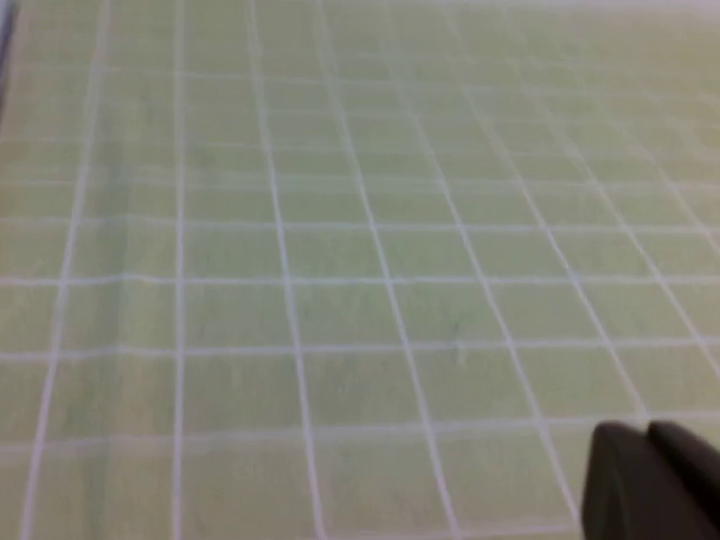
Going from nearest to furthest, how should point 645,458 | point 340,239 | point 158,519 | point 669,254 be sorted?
point 645,458, point 158,519, point 340,239, point 669,254

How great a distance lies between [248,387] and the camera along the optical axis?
11.52 inches

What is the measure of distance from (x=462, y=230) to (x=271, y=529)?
7.73 inches

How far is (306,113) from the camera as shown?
1.448 feet

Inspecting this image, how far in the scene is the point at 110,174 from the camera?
1.214 feet

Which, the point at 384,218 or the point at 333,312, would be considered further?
the point at 384,218

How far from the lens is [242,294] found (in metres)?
0.328

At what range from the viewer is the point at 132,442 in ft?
0.874

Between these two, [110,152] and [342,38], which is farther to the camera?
[342,38]

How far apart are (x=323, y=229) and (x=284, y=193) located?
1.28 inches

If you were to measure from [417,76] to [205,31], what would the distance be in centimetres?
14.6

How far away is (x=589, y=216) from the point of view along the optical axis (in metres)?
0.416

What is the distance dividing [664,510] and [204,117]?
0.374m

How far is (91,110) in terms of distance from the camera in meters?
0.405

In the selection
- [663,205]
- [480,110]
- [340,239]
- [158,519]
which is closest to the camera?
[158,519]

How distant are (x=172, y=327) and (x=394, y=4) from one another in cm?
36.3

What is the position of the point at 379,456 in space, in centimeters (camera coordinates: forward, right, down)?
(28.0, 0.8, 7.3)

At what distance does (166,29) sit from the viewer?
48.0 centimetres

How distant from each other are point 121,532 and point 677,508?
0.204 m

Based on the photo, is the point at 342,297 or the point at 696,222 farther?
the point at 696,222

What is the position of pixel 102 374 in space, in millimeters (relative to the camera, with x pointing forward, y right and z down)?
(285, -102, 42)

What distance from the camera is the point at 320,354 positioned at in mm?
311

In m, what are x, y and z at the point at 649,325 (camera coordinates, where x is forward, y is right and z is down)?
(0.361, 0.144, 0.028)
